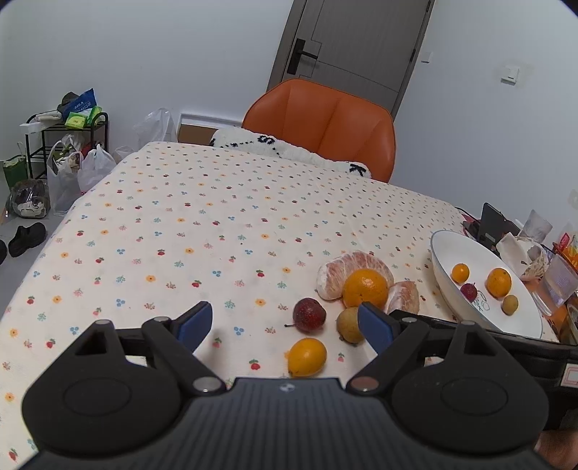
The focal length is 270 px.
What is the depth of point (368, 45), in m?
1.290
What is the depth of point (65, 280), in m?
0.155
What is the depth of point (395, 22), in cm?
118.6
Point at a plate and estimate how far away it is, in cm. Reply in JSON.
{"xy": [452, 248], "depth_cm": 32.7}
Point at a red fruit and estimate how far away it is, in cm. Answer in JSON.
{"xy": [310, 315], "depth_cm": 18.2}
